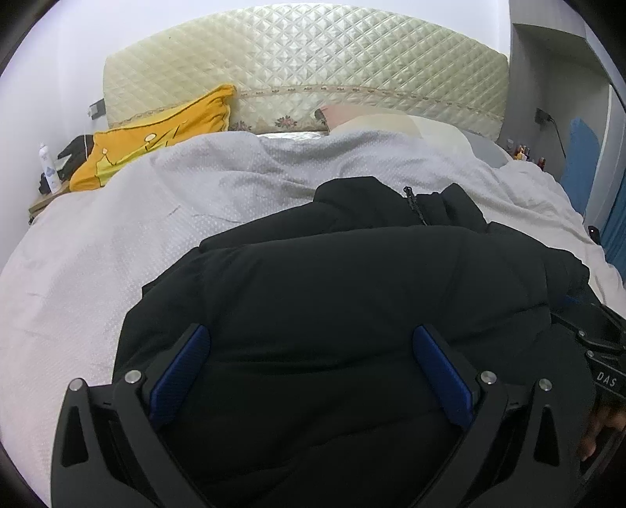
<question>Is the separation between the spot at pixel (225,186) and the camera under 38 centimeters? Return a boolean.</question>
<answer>true</answer>
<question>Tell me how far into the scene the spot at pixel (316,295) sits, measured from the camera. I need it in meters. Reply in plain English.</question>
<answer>From where the picture was taken, the spot at pixel (316,295) is about 0.132 meters away.</answer>
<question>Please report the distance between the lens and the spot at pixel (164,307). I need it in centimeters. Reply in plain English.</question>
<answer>The spot at pixel (164,307) lies at roughly 12.0 centimeters from the camera.</answer>
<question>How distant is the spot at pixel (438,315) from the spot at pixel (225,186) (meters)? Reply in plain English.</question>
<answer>The spot at pixel (438,315) lies at a distance from the spot at pixel (225,186) of about 0.285 meters.</answer>
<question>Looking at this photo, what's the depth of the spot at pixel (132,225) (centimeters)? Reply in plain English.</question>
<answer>Looking through the camera, the spot at pixel (132,225) is about 25.3 centimeters away.</answer>
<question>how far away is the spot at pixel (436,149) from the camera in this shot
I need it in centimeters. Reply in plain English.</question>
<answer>Seen from the camera, the spot at pixel (436,149) lies at a depth of 40.1 centimeters.</answer>
